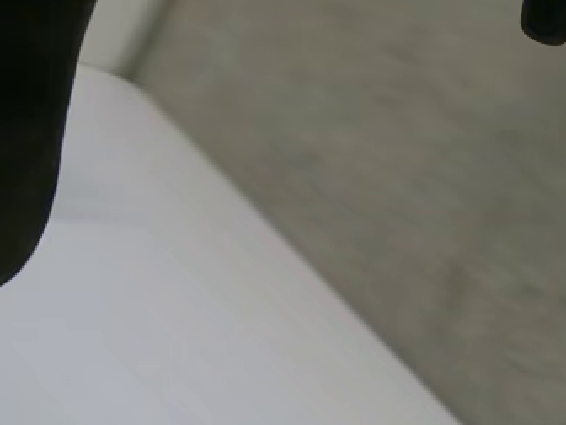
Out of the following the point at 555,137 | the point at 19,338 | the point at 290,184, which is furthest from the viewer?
the point at 290,184

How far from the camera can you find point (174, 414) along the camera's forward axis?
46.5 cm

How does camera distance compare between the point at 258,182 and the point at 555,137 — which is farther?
the point at 258,182

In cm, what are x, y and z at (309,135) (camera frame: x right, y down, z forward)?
(3.3, -9.3, 81.0)

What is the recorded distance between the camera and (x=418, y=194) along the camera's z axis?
71.3 cm

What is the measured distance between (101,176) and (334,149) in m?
0.26

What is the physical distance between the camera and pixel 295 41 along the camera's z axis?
832 mm

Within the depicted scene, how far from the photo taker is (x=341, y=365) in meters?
0.64

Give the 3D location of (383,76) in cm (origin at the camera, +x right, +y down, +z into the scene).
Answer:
(11.5, -15.5, 75.0)

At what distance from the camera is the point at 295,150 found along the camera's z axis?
82.2cm

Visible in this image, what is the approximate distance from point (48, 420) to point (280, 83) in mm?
541

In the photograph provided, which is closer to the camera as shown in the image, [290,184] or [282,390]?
[282,390]

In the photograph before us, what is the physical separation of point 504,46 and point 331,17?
0.23 meters

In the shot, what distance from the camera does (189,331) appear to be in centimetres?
55.4

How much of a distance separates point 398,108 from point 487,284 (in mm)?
218

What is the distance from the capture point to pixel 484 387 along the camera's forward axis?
2.141 ft

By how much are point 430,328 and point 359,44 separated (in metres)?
0.34

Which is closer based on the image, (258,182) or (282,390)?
(282,390)

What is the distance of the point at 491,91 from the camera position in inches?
26.28

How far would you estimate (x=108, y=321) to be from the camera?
0.51 metres

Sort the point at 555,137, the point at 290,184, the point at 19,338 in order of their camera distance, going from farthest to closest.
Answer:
1. the point at 290,184
2. the point at 555,137
3. the point at 19,338

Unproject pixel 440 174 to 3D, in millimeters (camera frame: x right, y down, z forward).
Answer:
(169, -41, 698)

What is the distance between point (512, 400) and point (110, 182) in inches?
18.04
